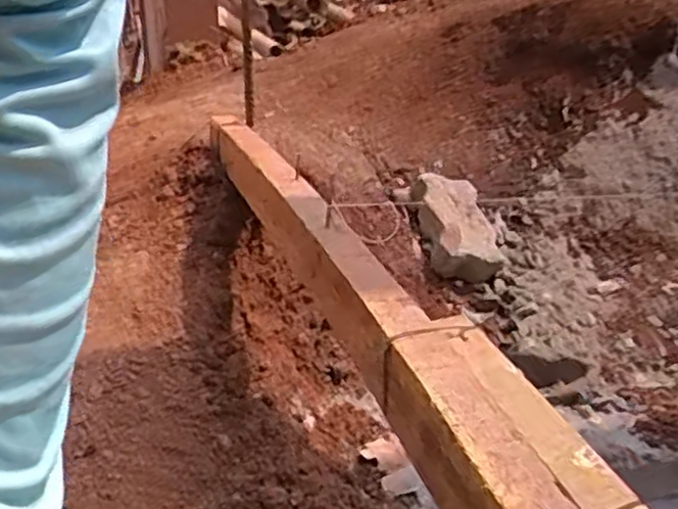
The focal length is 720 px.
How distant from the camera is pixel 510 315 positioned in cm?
115.2

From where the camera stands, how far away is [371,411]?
1.04m

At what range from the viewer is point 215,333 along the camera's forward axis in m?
0.80

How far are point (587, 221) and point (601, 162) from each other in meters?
0.14

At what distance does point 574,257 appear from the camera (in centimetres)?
129.0

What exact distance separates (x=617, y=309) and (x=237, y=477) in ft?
2.48

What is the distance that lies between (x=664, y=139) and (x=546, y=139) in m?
0.22

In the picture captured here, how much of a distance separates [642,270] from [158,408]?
0.88 meters

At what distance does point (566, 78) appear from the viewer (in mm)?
1503

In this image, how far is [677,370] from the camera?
1065 mm

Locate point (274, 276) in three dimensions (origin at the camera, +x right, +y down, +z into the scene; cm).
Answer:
(-8.9, 3.0, 97.8)

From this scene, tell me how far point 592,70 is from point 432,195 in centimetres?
48.7

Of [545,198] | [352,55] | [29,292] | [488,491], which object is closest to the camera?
[29,292]

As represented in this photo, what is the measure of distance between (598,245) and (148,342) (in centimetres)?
85.9

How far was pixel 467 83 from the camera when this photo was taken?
1.71 meters

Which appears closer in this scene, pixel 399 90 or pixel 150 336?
pixel 150 336

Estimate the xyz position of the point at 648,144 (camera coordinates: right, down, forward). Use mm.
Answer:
(574, -203, 1326)

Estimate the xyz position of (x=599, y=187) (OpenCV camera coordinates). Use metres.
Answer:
(0.499, -0.128, 1.368)

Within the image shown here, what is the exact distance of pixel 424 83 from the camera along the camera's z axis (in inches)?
67.57

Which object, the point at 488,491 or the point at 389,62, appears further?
the point at 389,62

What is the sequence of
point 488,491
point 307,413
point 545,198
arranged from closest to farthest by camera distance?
1. point 488,491
2. point 307,413
3. point 545,198

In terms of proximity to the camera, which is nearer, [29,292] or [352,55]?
[29,292]

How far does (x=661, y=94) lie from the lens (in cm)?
139.5
